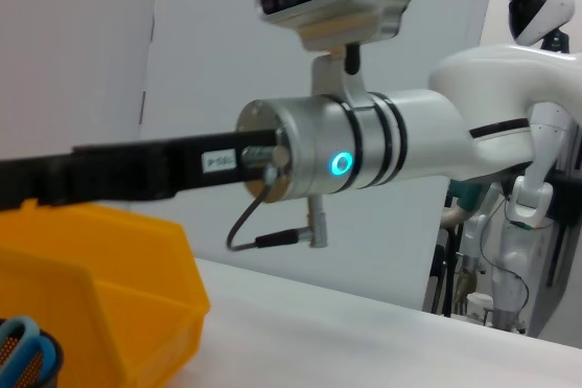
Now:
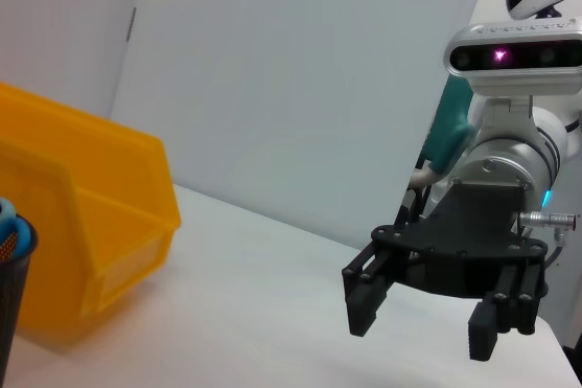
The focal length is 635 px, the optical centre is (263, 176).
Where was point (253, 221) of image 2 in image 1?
[285, 288]
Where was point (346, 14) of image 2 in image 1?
hidden
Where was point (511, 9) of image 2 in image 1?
[517, 36]
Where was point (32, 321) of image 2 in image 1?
out of view
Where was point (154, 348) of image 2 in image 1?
out of view
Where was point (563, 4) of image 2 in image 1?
[568, 25]
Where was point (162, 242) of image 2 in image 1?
[193, 329]
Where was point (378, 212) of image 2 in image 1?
[412, 264]
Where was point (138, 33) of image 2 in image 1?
[150, 116]
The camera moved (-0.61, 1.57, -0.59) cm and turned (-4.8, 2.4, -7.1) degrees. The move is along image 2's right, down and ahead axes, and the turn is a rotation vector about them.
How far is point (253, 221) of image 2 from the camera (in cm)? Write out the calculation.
Match in image 1: (285, 288)
Lens distortion: small
Without the rotation = (285, 288) rotated by (4.8, -2.4, 7.1) degrees = (248, 234)
Parallax in y = 234 − 221 = 13 px
Pixels from centre = 234 − 176 = 58 px
Depth = (focal length × move down − pixels from centre × move ahead) / parallax = (635 × 1.57 − 58 × (-0.59)) / 13 = (996.95 − (-34.22)) / 13 = 1031.17 / 13 = 79.3 cm
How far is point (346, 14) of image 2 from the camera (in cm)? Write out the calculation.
Match in image 1: hidden, so can't triangulate
Depth by eye ≈ 76.8 cm
